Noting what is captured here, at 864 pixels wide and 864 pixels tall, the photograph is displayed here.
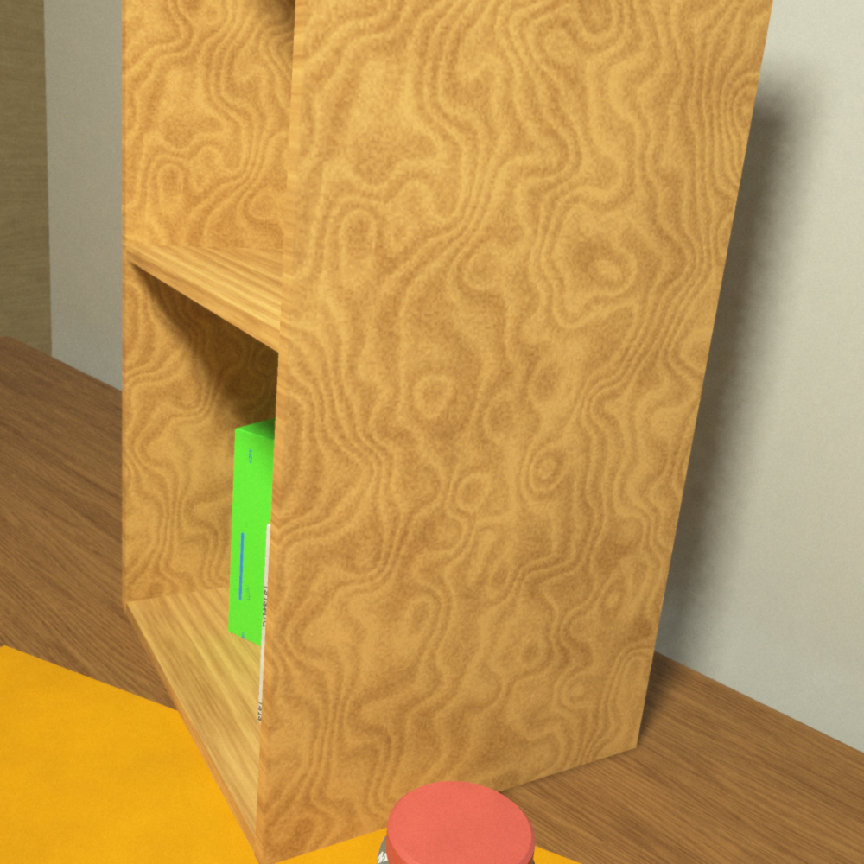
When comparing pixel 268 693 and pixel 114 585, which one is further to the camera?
pixel 114 585

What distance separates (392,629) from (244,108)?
1.367 feet

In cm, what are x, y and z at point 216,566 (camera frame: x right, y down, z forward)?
(-18.6, 11.6, 81.7)

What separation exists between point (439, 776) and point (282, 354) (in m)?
0.291

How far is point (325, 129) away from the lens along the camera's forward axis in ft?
1.387

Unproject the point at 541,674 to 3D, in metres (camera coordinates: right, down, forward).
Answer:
(0.070, 0.154, 0.602)

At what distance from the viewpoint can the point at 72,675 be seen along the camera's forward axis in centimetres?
69.5

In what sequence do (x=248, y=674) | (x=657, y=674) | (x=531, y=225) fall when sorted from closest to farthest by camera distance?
(x=531, y=225) → (x=248, y=674) → (x=657, y=674)

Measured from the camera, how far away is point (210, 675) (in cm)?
69.3

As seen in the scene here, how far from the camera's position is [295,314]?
1.450ft

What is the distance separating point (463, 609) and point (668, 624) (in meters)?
0.412

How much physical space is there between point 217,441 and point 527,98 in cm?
42.2

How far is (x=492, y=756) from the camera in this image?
23.68 inches

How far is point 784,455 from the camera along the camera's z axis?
31.27 inches

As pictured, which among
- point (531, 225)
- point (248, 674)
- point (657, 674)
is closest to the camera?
point (531, 225)

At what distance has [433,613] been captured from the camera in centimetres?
54.0

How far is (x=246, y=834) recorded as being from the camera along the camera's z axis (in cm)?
55.2

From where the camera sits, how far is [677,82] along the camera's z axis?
516mm

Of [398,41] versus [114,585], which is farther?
[114,585]

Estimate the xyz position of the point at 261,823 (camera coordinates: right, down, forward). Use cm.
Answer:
(-9.5, 21.8, 52.6)

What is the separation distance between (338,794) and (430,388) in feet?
0.798

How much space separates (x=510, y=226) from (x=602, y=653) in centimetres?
29.7

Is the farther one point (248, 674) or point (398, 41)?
point (248, 674)
